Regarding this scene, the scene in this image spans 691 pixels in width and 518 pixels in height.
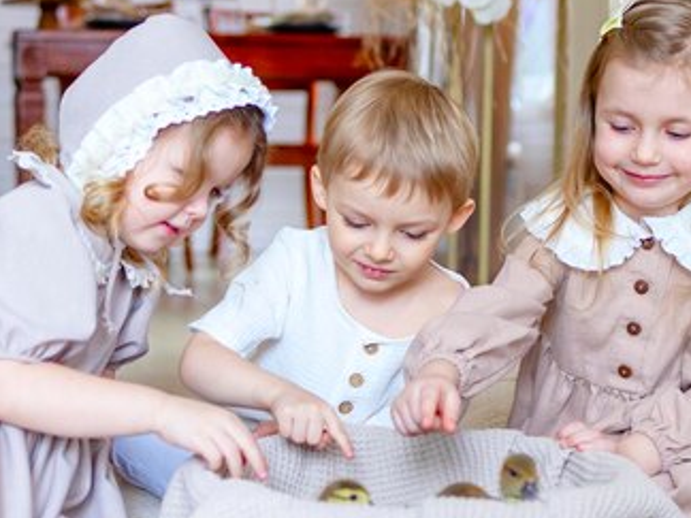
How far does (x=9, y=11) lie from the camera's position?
5.52 metres

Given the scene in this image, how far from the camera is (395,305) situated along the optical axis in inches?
73.2

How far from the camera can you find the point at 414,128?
1.67 metres

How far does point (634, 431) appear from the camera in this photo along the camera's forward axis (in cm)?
178

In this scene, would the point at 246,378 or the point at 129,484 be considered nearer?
the point at 246,378

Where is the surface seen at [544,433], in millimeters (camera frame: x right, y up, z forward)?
(267, -235, 1929)

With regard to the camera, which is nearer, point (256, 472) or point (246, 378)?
point (256, 472)

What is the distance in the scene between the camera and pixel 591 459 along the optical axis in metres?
1.49

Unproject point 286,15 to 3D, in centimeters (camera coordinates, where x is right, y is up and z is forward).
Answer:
(-17, 72, 425)

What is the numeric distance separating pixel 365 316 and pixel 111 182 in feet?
1.63

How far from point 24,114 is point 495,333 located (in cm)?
253

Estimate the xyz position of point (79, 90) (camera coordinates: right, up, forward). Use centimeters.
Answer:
(-28, 18, 152)

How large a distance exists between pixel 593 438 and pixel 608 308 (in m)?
0.20

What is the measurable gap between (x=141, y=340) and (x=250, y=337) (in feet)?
0.63

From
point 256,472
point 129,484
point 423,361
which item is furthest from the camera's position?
point 129,484

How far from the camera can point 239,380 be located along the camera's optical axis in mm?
1701

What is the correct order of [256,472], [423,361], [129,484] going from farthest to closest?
[129,484]
[423,361]
[256,472]

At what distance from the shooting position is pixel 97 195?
1459mm

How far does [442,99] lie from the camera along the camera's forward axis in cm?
174

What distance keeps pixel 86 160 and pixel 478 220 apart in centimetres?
264

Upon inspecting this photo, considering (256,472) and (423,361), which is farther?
(423,361)

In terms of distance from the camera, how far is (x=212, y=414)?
134 centimetres

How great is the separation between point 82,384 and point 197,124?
31cm
